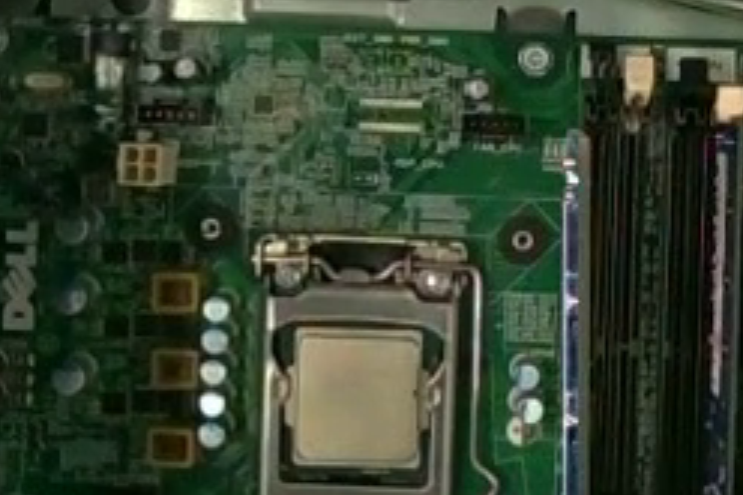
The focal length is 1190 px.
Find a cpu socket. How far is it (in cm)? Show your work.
Location: (364, 340)
Edges: (263, 385), (454, 407)
Span in the image = √((454 − 263)² + (407 − 385)²) = 192 px
Real span ≈ 4.5 cm
Depth = focal length × real span ÷ span in the image = 1190 × 4.5 ÷ 192 = 27.9 cm
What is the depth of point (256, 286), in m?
0.283
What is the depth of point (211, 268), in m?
0.285
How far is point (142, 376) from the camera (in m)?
0.285
